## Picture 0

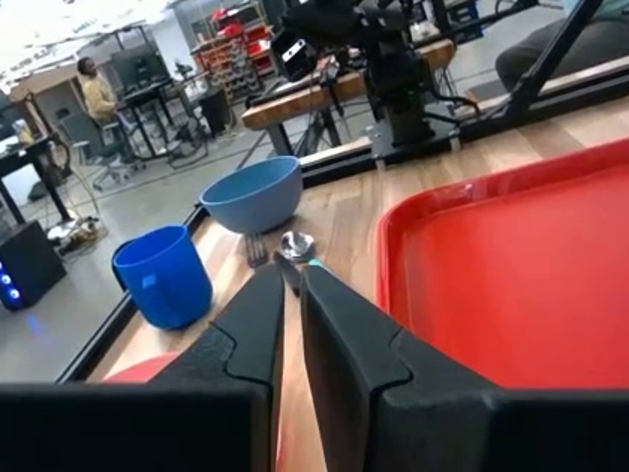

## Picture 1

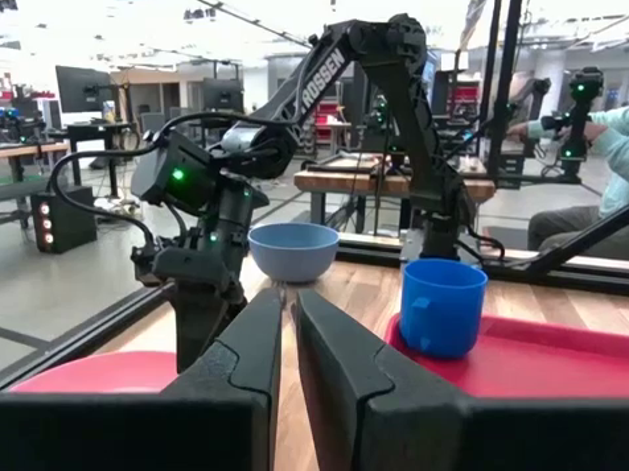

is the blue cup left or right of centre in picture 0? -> Left.
